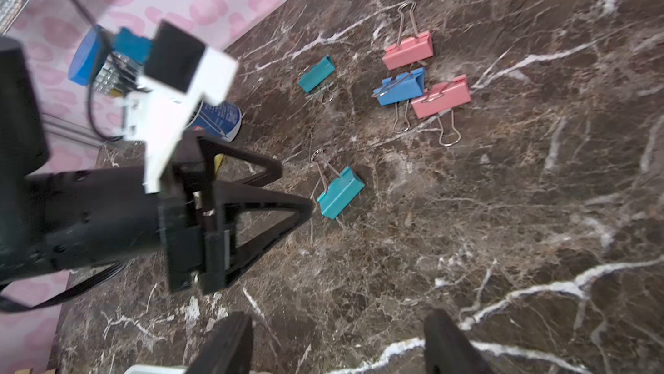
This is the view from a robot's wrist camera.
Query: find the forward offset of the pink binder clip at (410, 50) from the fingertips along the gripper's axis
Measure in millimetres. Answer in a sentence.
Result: Along the tool axis, the pink binder clip at (410, 50) sits beyond the tool tip by 277 mm.
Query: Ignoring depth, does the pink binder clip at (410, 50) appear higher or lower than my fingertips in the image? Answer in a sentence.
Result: In the image, the pink binder clip at (410, 50) appears higher than the fingertips.
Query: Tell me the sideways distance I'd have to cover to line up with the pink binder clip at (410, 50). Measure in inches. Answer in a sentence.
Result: I need to move sideways to line up with the pink binder clip at (410, 50), and the move is 3.2 in to the right.
